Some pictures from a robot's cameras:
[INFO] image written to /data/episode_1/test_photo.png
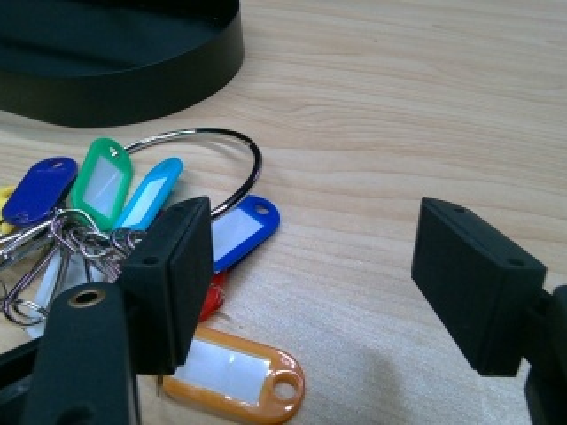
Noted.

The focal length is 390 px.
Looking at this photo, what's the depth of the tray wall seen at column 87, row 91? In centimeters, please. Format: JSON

{"value_cm": 18.9}

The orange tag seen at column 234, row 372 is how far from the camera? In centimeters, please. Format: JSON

{"value_cm": 11.5}

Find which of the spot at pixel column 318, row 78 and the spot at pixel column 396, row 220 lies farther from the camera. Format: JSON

{"value": "spot at pixel column 318, row 78"}

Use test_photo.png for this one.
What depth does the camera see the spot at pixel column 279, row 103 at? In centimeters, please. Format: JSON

{"value_cm": 21.8}

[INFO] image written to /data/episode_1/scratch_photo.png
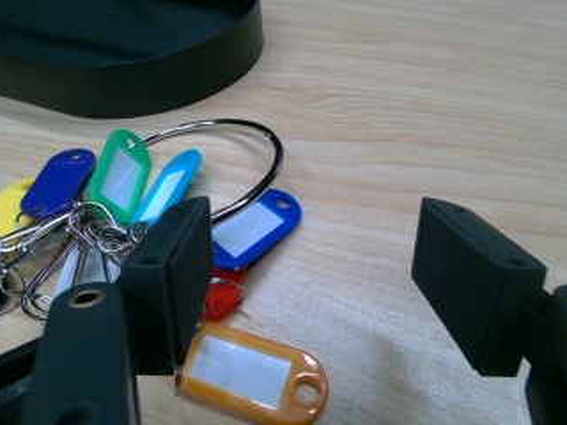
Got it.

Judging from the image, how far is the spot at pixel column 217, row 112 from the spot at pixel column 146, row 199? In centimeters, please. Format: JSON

{"value_cm": 7.2}

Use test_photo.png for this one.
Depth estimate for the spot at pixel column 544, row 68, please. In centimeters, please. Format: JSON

{"value_cm": 23.9}

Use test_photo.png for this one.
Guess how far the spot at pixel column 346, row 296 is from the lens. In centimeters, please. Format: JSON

{"value_cm": 13.5}

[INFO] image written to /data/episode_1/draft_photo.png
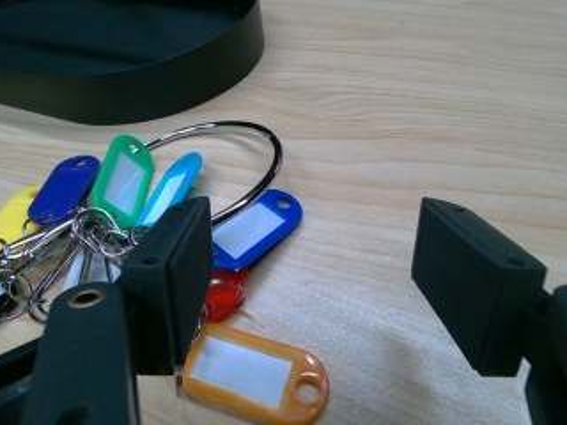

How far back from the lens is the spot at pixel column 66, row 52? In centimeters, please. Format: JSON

{"value_cm": 26.9}

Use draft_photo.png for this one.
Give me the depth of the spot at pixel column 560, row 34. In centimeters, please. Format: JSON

{"value_cm": 22.8}

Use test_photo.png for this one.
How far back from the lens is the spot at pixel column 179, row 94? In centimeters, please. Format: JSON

{"value_cm": 20.8}

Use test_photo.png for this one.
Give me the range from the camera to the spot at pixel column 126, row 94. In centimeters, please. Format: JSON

{"value_cm": 19.5}

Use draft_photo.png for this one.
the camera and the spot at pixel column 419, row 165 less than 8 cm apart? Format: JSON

{"value": false}

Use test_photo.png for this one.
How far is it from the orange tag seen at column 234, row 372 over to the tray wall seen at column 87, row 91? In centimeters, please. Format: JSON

{"value_cm": 15.5}

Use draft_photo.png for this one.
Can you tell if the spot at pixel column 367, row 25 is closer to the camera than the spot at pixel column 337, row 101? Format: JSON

{"value": false}

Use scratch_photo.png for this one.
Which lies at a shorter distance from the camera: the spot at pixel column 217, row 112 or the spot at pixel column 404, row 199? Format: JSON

{"value": "spot at pixel column 404, row 199"}

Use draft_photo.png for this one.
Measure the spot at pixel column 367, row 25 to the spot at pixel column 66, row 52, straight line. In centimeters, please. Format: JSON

{"value_cm": 21.0}

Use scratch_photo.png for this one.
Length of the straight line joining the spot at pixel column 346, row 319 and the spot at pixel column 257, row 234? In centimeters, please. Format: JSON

{"value_cm": 4.2}

